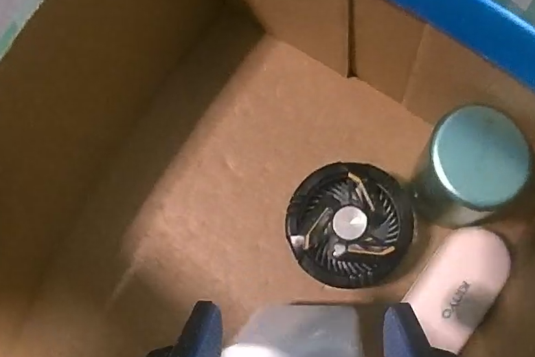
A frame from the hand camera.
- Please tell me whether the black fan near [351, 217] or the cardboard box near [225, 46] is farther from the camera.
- the cardboard box
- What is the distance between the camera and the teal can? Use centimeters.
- 14.8 cm
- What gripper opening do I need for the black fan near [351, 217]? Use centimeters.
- 5.7 cm
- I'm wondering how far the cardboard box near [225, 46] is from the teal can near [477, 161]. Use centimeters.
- 16.0 cm
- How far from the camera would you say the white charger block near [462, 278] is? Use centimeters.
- 17.6 cm
